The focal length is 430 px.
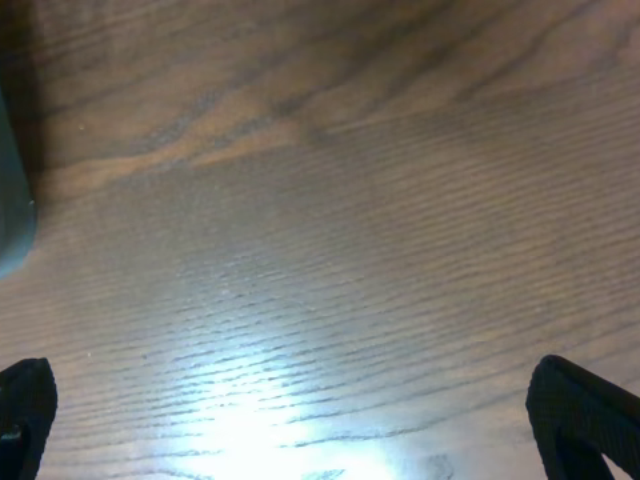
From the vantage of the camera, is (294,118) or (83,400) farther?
(83,400)

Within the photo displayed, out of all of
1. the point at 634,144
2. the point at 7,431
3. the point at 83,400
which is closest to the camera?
the point at 7,431

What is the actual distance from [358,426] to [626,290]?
0.154m

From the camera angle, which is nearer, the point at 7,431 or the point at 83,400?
the point at 7,431

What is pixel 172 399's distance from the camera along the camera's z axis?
0.800 ft

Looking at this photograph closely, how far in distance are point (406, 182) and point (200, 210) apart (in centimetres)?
11.0

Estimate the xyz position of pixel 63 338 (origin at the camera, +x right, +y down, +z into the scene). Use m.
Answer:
(-0.151, 0.058, 0.244)

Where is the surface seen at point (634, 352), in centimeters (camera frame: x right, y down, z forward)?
(15.9, 5.7, 22.7)

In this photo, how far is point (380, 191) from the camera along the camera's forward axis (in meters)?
0.227

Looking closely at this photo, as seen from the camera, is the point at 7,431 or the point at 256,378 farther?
the point at 256,378

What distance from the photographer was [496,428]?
0.771 ft

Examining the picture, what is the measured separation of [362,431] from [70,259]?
0.191 metres

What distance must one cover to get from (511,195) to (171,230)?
0.590 feet

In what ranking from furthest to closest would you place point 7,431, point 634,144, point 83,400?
1. point 83,400
2. point 634,144
3. point 7,431

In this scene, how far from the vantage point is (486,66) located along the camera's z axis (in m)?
0.219

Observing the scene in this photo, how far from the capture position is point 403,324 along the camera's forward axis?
233 millimetres

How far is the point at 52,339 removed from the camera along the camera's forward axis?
24.5cm

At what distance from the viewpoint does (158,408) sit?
245 mm

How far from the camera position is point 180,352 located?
241 millimetres

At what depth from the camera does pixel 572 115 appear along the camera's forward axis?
0.717 ft

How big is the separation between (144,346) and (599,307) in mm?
244

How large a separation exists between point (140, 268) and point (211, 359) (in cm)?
6.5

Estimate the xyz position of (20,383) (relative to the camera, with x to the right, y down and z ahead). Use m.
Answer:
(-0.056, 0.027, 0.077)
